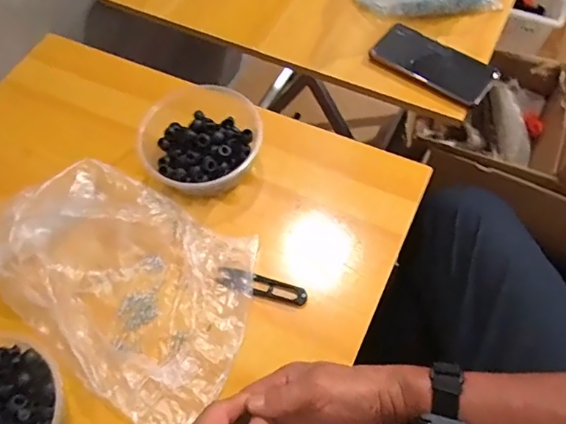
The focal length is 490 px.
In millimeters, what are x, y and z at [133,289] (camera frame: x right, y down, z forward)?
(-161, 84, 529)

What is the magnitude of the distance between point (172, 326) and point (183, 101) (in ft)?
0.93

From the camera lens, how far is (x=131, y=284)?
0.53 m

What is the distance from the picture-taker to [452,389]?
15.55 inches

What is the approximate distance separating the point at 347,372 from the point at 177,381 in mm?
175

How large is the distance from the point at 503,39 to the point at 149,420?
1.29m

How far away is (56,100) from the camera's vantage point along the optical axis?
2.181ft

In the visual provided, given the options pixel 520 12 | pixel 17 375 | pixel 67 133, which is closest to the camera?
pixel 17 375

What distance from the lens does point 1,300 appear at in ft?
1.76

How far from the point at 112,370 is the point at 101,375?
0.035 feet

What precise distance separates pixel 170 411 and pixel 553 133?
3.222ft

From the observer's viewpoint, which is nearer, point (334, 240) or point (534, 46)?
point (334, 240)

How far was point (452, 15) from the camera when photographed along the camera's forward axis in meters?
0.72

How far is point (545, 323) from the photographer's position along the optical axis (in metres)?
0.53

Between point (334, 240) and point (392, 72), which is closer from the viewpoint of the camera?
point (334, 240)

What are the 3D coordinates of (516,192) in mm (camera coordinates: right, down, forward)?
(427, -36, 895)

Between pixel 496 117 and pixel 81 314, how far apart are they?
2.959 ft

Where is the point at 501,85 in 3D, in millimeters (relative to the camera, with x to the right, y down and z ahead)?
(455, -263, 1016)

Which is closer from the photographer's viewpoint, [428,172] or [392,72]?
[428,172]

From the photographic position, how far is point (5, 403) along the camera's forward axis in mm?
440

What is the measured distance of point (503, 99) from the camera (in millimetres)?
1019

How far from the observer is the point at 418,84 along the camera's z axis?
0.66 metres

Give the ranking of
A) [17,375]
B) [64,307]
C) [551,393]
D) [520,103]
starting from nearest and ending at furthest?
1. [551,393]
2. [17,375]
3. [64,307]
4. [520,103]
